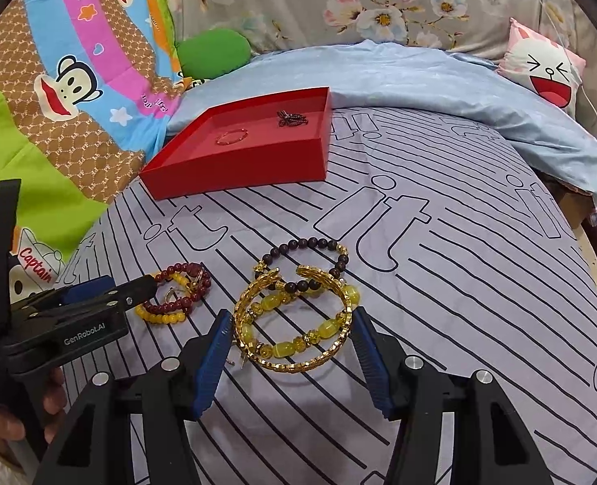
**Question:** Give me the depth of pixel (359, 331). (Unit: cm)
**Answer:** around 10.2 cm

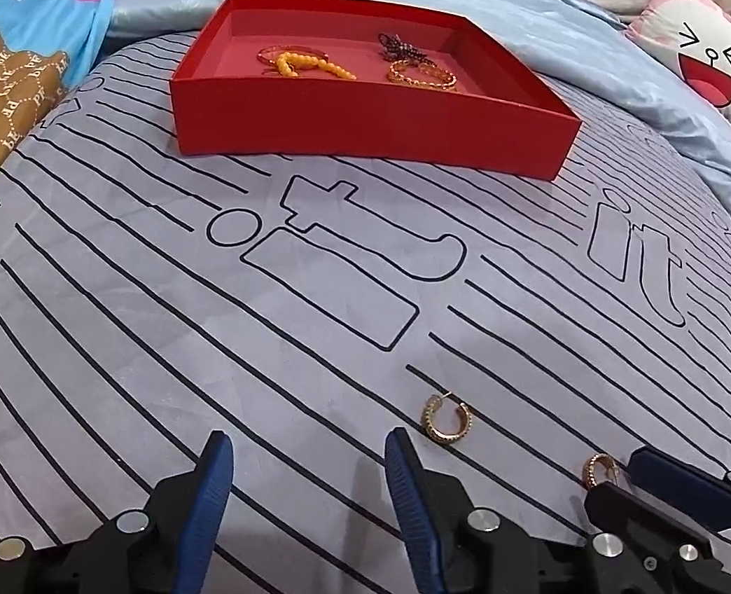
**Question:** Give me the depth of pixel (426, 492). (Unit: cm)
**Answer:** around 8.6 cm

